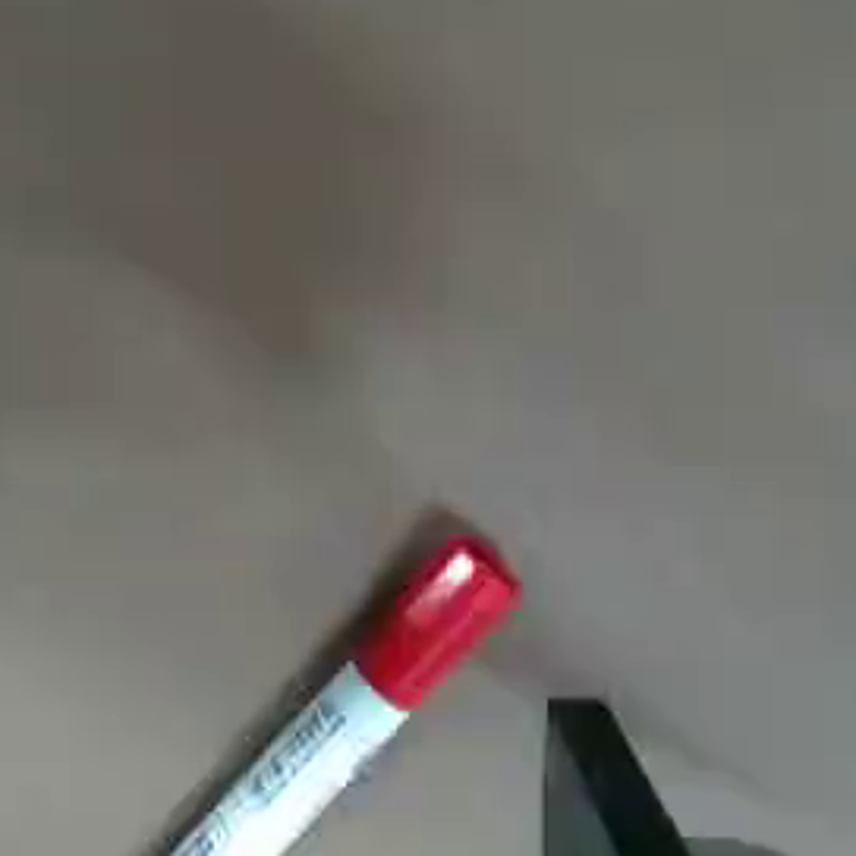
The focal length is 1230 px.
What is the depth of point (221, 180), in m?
0.208
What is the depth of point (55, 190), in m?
0.207
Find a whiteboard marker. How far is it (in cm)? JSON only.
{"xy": [464, 590], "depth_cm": 21.9}
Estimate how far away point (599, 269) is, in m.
0.215
